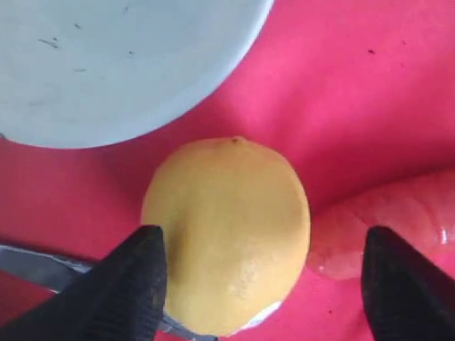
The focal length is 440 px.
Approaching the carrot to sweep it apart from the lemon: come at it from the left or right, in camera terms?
Left
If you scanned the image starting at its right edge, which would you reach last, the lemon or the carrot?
The lemon
